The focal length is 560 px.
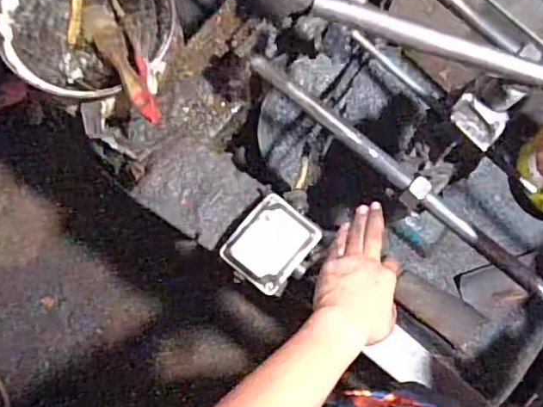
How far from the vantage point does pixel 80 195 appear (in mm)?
1392

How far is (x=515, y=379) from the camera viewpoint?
1011 millimetres

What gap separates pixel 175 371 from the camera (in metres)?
1.334

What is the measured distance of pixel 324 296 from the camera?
1.732 ft

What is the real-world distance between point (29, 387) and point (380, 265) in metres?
1.033

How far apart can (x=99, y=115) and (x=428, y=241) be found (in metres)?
0.624

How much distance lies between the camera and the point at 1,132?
1.404 meters

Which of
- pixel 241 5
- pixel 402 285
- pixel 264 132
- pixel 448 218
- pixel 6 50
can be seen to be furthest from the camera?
pixel 402 285

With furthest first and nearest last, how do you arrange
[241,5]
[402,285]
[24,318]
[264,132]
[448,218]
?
1. [24,318]
2. [402,285]
3. [264,132]
4. [241,5]
5. [448,218]

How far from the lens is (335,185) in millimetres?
913

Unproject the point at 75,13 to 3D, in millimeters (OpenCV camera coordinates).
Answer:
(-202, -201, 647)

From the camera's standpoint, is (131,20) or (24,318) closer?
(131,20)

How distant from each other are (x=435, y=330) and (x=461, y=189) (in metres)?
0.277

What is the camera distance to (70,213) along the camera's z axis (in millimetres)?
1392

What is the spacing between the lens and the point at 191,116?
27.15 inches

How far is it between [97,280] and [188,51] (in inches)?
32.30

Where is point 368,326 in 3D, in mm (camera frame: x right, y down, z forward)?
(92, 114, 507)

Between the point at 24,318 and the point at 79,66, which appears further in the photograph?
the point at 24,318

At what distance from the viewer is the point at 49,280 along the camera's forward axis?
1.372 m

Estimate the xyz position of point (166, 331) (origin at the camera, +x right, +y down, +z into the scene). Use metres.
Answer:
(-0.235, 0.301, 1.350)

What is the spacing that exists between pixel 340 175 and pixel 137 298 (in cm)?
66.6

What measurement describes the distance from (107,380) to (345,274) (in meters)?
0.948

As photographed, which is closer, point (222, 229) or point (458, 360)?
point (222, 229)
